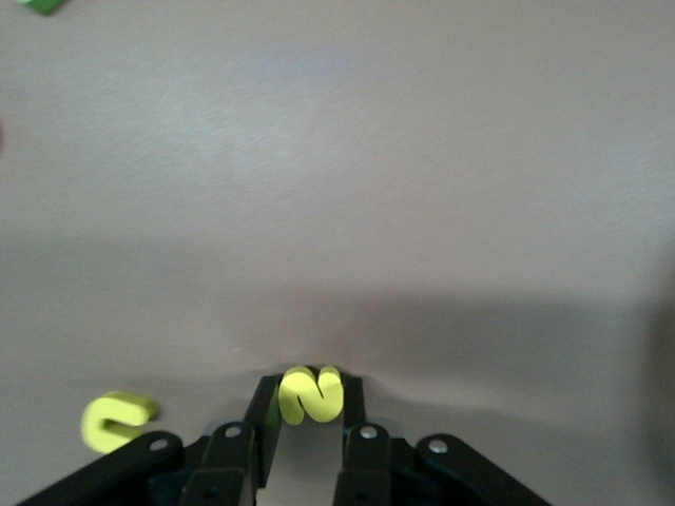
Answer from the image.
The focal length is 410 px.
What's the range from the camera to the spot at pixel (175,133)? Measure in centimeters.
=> 16.2 cm.
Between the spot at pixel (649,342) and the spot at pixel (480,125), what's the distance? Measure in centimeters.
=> 10.5 cm.
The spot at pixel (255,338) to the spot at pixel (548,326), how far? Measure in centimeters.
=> 11.5 cm.
